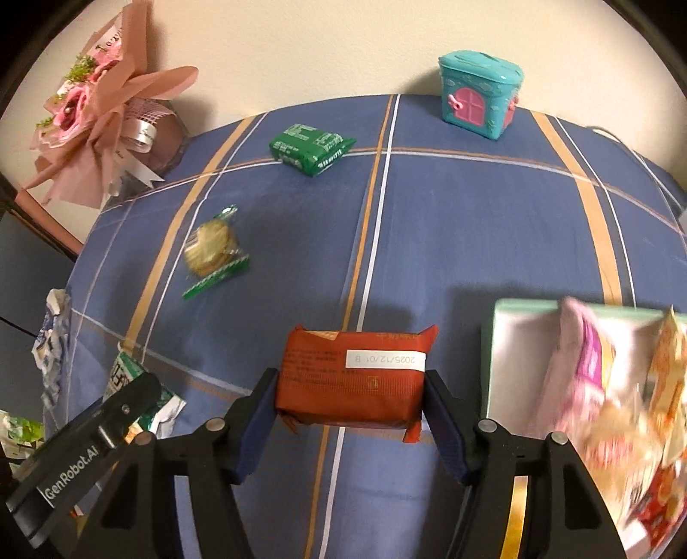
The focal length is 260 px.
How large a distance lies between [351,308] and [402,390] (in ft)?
0.267

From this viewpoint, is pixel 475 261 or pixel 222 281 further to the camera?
pixel 222 281

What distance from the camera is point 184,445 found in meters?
0.062

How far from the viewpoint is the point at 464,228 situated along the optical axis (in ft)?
0.586

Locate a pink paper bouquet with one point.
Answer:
[102, 115]

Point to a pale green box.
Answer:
[498,344]

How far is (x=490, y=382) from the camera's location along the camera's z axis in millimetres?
112

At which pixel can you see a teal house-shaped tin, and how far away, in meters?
[479, 97], 0.177 meters

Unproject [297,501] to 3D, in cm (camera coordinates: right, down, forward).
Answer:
(-3.2, 12.7, 13.2)

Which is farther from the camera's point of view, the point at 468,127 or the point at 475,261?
the point at 468,127

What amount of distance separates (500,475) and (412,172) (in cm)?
22.7

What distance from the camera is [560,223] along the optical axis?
16.2cm

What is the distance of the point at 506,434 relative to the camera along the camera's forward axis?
0.207 ft

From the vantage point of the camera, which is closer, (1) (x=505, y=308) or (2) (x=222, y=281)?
(1) (x=505, y=308)

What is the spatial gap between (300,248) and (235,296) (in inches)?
2.55

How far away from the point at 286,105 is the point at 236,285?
317 millimetres

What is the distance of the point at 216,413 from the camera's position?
165 mm

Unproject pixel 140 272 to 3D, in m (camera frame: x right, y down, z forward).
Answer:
(-0.250, -0.037, 0.246)

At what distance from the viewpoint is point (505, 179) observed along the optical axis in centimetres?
18.8

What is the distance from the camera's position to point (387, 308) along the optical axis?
0.558 ft

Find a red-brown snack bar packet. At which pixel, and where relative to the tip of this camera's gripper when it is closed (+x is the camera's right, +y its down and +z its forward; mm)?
(352,379), offset (1, -5, -22)

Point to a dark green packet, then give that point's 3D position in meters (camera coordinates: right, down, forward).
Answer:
[311,145], at (-0.034, -0.146, 0.213)

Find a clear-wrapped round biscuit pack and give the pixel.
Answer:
(213, 249)
